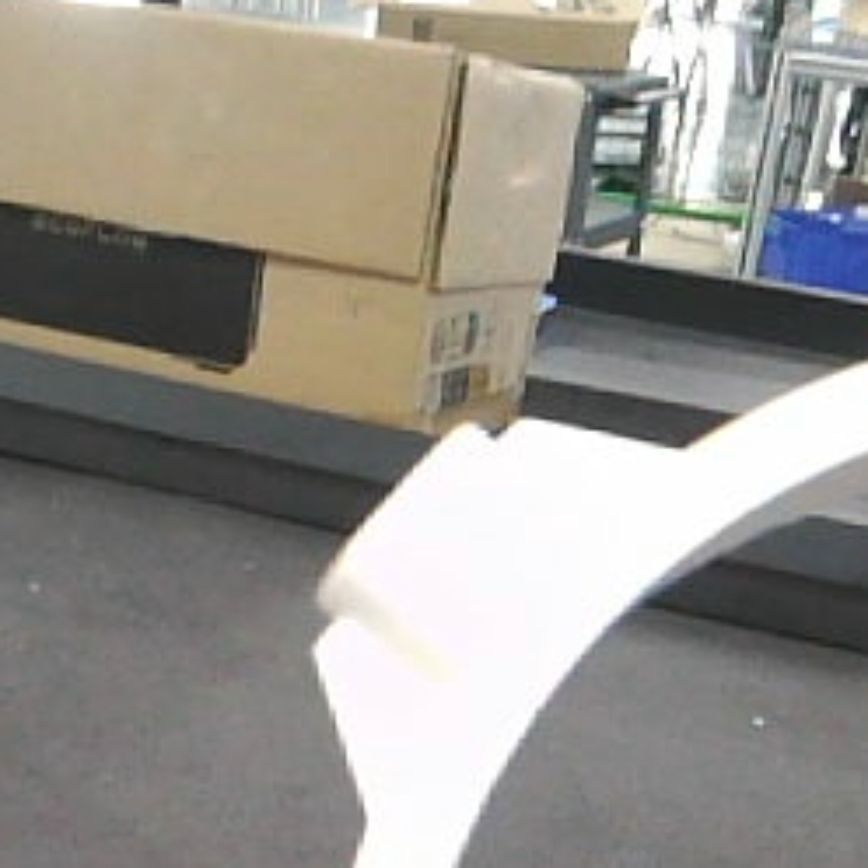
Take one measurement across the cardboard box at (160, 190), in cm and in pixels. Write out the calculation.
True size ≈ 22.1 cm
Edge pixels: (132, 367), (189, 11)
Apparent size = √((189 − 132)² + (367 − 11)²) = 361 px
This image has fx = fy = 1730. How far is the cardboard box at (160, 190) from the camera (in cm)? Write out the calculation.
Distance from the camera = focal length × true size ÷ apparent size = 1730 × 22.1 ÷ 361 = 105.9 cm
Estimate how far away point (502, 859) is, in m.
0.755
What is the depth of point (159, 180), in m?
1.059
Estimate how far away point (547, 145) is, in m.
1.128
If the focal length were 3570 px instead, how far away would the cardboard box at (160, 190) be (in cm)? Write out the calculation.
Distance from the camera = focal length × true size ÷ apparent size = 3570 × 22.1 ÷ 361 = 218.6 cm
